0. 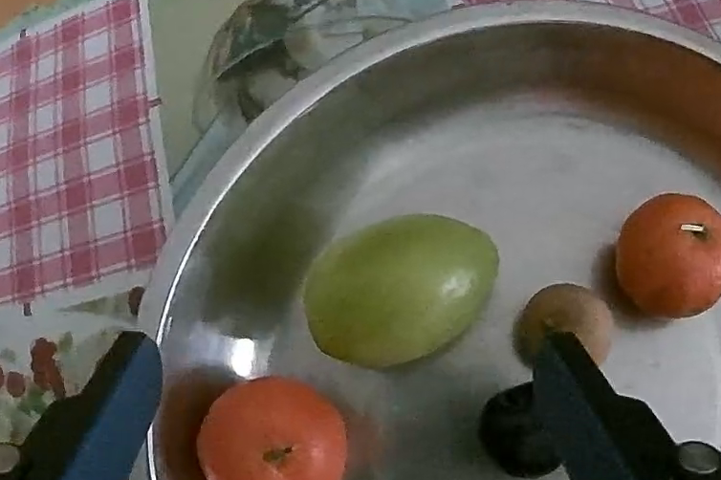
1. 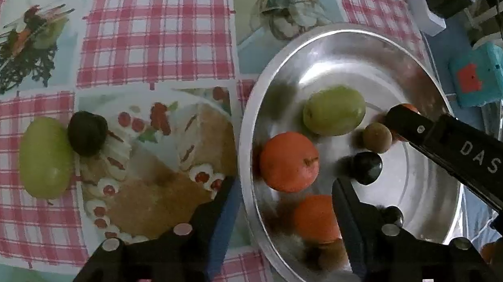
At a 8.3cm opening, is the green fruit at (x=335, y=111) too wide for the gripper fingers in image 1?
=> no
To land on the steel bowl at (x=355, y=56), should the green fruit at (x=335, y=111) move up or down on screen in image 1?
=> up
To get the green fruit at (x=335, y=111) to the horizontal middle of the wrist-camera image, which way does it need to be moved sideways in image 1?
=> left
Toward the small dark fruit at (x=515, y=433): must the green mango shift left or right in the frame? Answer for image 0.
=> right
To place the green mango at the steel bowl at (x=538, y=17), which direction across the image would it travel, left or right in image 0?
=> right
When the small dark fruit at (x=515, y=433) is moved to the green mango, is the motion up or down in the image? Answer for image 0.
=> up
